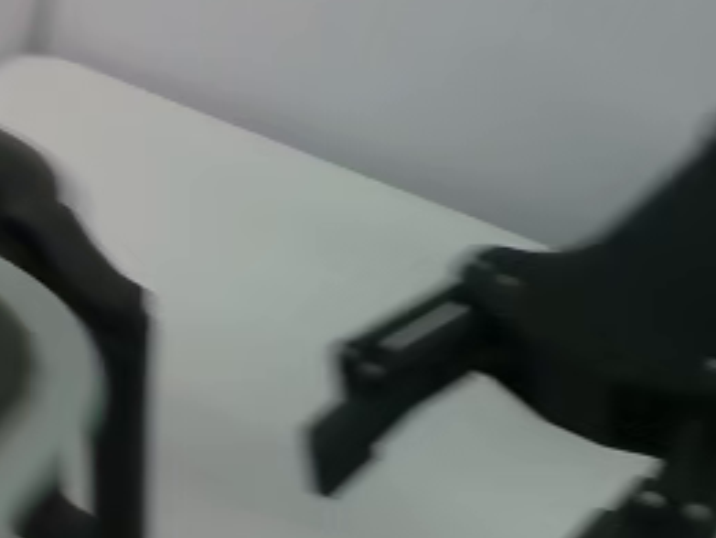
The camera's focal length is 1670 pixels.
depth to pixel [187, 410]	64.6 centimeters.
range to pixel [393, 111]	89.3 centimeters.
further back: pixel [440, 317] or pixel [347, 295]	Pixel [347, 295].
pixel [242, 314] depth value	72.4 centimeters.
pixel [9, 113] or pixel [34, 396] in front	Pixel [34, 396].
